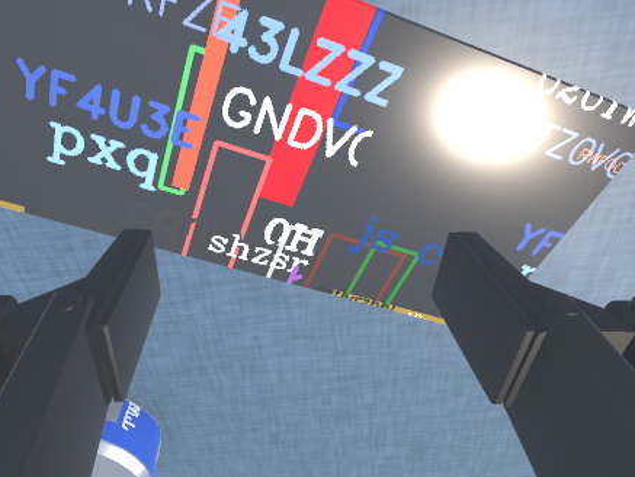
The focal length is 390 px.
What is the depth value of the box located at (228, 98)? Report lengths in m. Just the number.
0.12

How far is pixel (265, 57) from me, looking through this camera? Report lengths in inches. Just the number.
5

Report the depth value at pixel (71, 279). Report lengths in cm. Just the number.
18

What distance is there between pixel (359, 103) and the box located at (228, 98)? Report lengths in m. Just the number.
0.04

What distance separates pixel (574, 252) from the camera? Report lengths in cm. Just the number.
20

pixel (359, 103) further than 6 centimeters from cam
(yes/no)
yes

